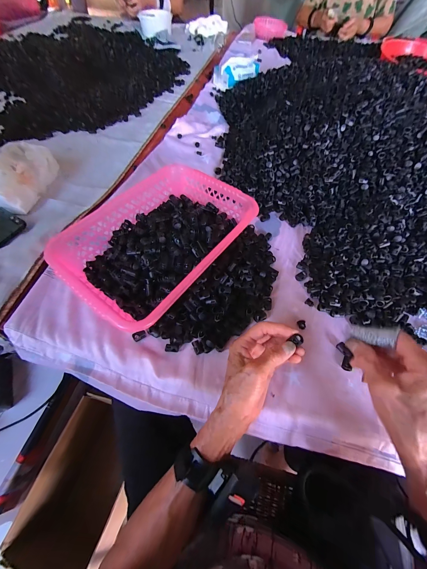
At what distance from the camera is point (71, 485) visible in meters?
0.626

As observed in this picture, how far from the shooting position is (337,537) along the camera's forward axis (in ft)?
1.165

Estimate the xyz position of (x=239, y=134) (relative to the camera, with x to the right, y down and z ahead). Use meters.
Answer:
(0.068, -0.395, 0.611)

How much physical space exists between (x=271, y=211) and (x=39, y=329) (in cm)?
47.6

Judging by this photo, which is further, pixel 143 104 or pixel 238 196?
pixel 143 104

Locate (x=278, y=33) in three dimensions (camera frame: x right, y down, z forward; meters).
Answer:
(0.328, -1.268, 1.169)

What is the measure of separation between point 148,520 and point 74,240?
1.270 feet

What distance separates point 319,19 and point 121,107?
1279 mm

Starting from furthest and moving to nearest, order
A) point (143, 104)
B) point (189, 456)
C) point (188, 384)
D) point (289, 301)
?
point (143, 104) > point (289, 301) > point (188, 384) > point (189, 456)

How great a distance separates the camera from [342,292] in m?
0.378

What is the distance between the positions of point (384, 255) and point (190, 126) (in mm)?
595

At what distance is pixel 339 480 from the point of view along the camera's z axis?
1.269 feet

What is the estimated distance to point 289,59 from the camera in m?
1.031

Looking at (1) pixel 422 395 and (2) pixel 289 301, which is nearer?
(1) pixel 422 395

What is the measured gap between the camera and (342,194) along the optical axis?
48.4cm

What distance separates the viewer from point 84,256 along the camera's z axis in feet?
1.303

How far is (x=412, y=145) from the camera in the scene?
1.501 feet

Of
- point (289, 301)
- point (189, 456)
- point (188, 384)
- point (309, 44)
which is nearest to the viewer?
point (189, 456)

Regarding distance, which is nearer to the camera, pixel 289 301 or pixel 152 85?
pixel 289 301

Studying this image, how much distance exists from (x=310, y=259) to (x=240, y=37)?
1.521 metres

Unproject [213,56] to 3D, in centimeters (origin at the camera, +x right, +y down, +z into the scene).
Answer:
(0.2, -101.0, 102.5)

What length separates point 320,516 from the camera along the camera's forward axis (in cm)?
37.8

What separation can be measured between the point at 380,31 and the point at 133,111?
1.518m
